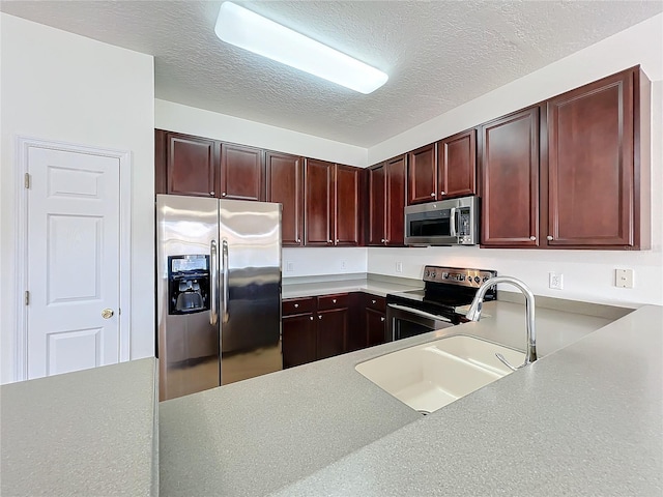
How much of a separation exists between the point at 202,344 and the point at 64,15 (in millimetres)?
2147

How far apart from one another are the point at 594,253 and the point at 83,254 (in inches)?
127

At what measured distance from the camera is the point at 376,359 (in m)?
1.14

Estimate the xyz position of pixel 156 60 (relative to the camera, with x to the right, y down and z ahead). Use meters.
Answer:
(-1.22, -1.31, 2.03)

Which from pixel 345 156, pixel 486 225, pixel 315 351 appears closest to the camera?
pixel 486 225

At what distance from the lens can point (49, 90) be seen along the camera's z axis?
1.72m

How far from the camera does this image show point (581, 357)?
0.90 meters

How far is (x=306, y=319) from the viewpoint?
2799mm

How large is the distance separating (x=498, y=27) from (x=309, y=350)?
2793 mm

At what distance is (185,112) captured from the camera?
8.93 feet

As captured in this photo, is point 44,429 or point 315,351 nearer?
point 44,429

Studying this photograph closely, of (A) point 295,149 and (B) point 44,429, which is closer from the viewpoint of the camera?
(B) point 44,429

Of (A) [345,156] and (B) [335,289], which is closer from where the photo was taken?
(B) [335,289]

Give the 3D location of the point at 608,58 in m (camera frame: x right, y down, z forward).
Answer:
(1.70, -1.17, 1.79)

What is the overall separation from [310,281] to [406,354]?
2285 mm

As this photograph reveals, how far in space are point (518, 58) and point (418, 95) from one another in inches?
29.1

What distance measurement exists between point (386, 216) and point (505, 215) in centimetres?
128

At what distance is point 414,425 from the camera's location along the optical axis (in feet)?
1.72

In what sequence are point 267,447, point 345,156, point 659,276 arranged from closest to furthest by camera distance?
point 267,447 < point 659,276 < point 345,156

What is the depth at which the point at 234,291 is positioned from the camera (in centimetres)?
227

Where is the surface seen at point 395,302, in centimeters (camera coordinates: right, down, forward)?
(57, 49, 261)

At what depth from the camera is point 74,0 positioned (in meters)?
1.52

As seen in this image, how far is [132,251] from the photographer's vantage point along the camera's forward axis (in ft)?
6.37
